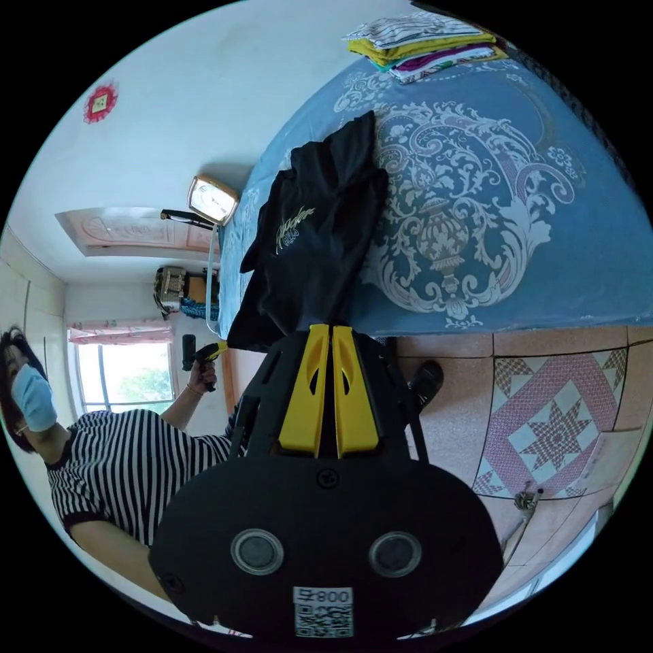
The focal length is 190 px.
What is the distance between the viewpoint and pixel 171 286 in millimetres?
1810

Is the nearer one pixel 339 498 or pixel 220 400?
pixel 339 498

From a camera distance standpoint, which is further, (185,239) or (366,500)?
(185,239)

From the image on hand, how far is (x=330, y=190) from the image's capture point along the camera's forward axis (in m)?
0.30

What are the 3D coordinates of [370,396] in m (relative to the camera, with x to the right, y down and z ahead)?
(0.017, 0.026, 0.073)

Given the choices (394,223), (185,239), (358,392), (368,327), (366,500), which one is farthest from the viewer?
(185,239)

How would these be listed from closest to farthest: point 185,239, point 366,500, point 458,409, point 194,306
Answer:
point 366,500 < point 458,409 < point 185,239 < point 194,306

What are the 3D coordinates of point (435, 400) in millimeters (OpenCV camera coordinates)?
(403, 259, 619)

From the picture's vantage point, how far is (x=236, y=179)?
850 millimetres

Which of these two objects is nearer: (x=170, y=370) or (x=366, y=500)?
(x=366, y=500)

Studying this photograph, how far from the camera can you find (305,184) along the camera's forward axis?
0.36 meters

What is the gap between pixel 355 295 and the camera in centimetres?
28.7

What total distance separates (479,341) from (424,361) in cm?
21.4

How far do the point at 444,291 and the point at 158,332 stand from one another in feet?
11.09

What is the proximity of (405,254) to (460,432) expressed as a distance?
26.78 inches

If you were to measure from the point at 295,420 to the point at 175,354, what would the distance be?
3.40 m

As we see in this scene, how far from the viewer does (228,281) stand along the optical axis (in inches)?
37.81

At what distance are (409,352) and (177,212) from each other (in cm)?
176.5

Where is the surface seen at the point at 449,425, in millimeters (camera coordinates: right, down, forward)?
(451, 349, 568)

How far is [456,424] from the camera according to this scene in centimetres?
55.1

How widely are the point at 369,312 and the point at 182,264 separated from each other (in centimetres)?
254.4

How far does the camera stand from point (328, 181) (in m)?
0.31

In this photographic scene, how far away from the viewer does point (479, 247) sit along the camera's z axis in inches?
5.94
